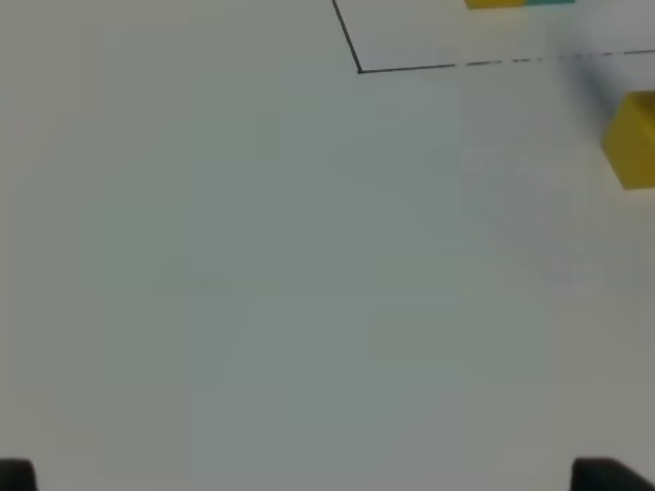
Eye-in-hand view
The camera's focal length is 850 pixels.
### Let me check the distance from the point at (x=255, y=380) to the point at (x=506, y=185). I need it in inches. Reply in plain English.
A string stretched from the point at (x=255, y=380) to the point at (x=506, y=185) would measure 7.2 inches.

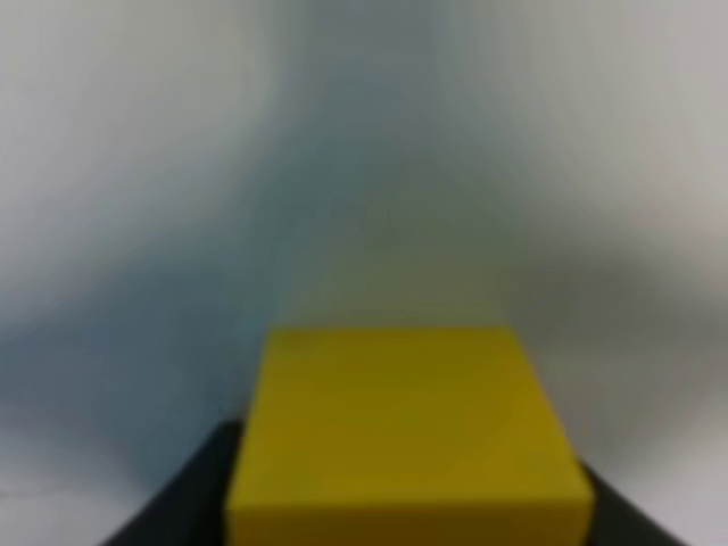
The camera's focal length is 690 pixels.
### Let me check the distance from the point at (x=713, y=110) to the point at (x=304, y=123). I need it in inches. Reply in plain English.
A string stretched from the point at (x=713, y=110) to the point at (x=304, y=123) would measure 2.1 inches.

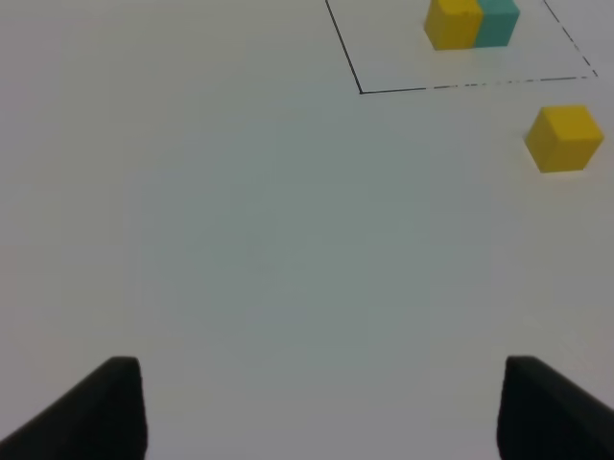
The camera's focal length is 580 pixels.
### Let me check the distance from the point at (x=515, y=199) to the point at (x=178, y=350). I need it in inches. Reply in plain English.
A string stretched from the point at (x=515, y=199) to the point at (x=178, y=350) would measure 10.8 inches.

